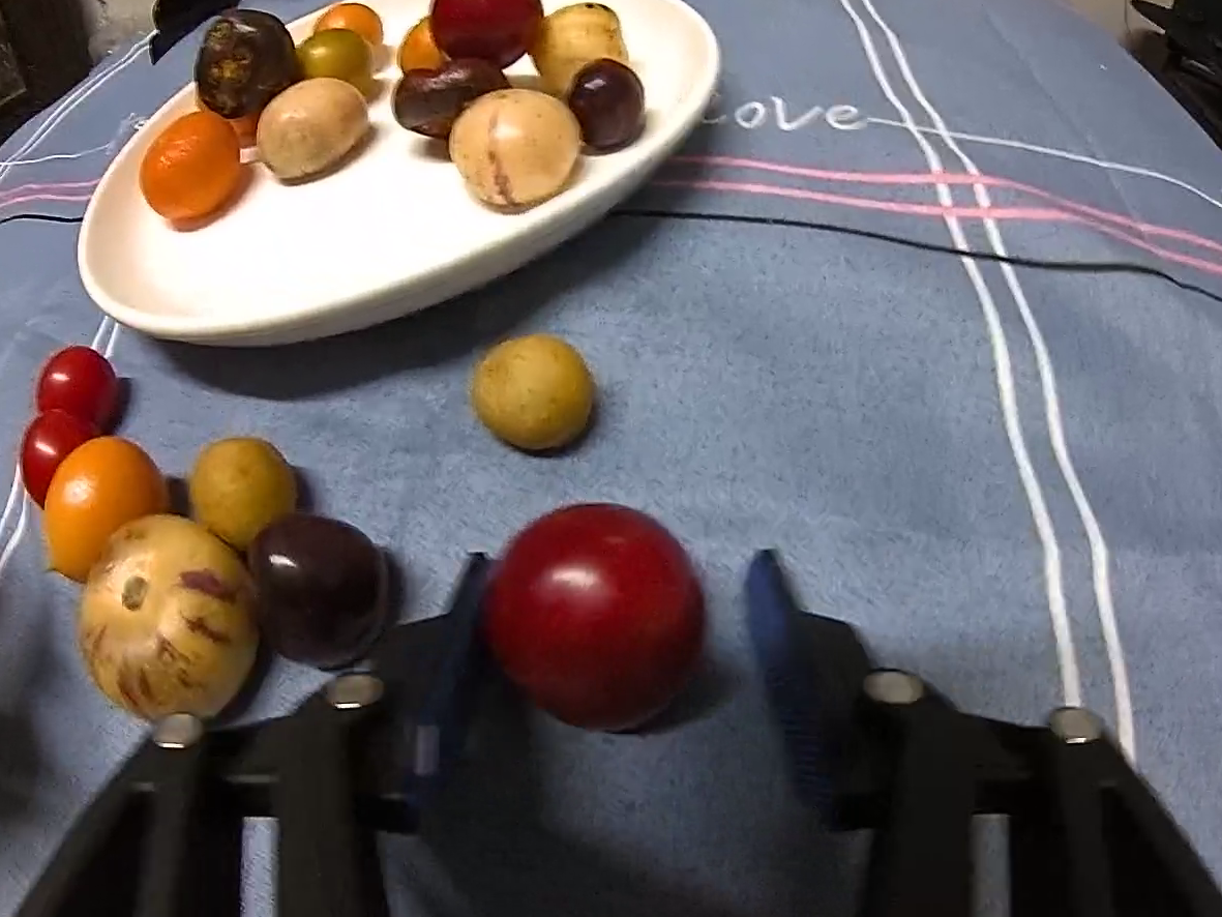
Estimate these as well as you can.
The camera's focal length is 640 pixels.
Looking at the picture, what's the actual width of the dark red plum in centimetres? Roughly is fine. around 4 centimetres
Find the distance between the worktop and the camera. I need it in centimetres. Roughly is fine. around 15 centimetres
